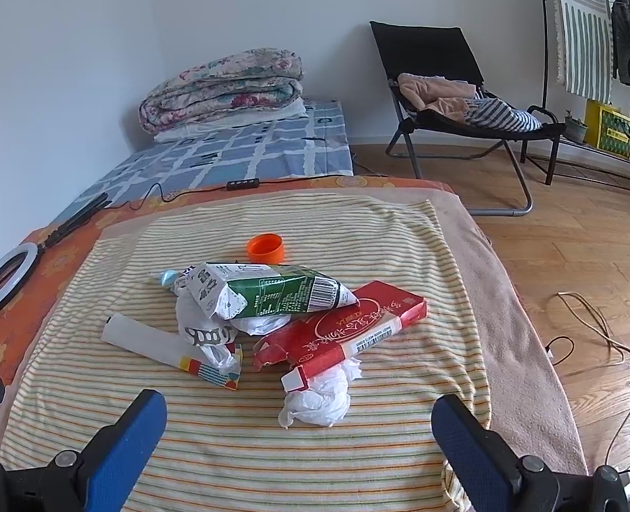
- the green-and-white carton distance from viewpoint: 264 millimetres.
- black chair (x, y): [429, 53]
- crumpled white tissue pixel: [318, 401]
